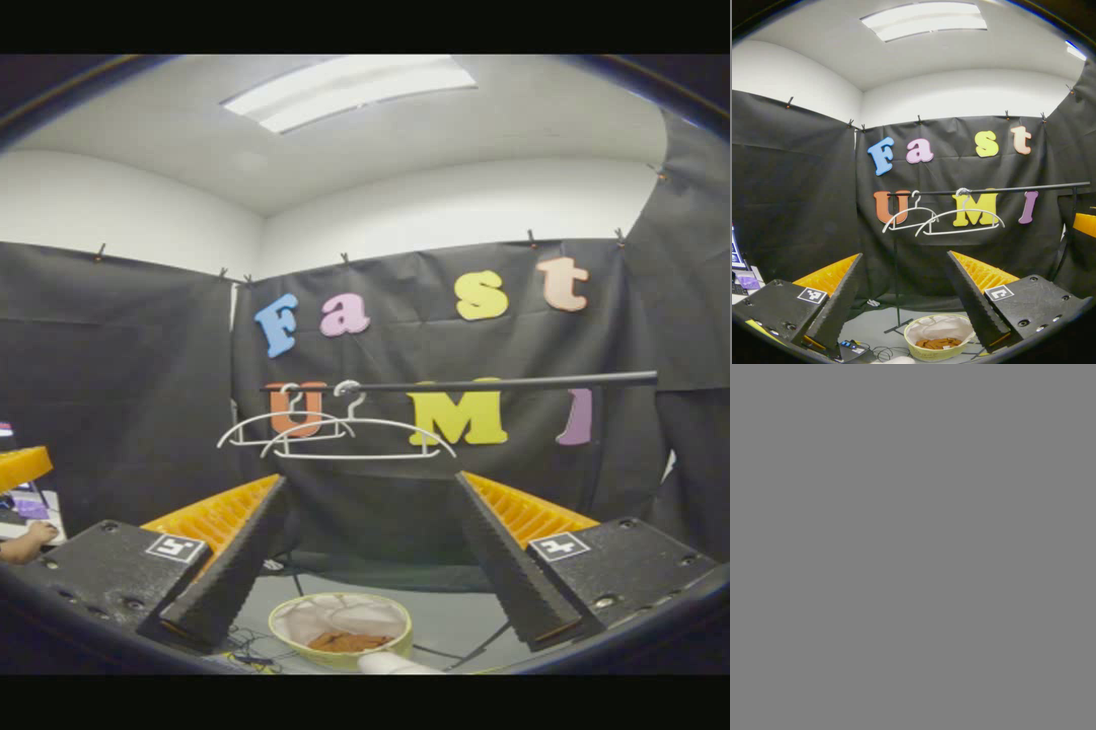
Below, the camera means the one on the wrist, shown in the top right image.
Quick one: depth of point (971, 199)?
Approximately 1.027 m.
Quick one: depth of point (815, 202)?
Approximately 0.929 m.
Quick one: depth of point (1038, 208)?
Approximately 0.883 m.
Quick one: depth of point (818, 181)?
Approximately 0.975 m.
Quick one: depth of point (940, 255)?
Approximately 1.036 m.
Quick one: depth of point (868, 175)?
Approximately 1.263 m.
